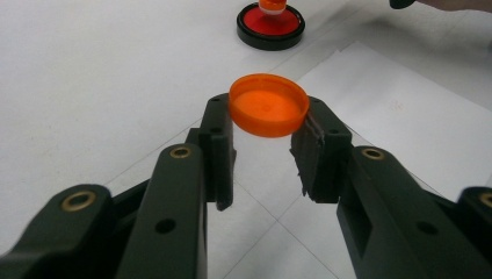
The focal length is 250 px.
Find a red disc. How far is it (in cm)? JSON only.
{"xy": [267, 24], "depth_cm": 25.0}
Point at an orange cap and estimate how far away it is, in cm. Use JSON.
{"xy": [268, 101], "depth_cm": 10.8}
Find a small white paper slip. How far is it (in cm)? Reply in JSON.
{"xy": [412, 117], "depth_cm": 20.3}
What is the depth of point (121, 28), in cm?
25.7
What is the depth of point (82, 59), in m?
0.228
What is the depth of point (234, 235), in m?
0.147
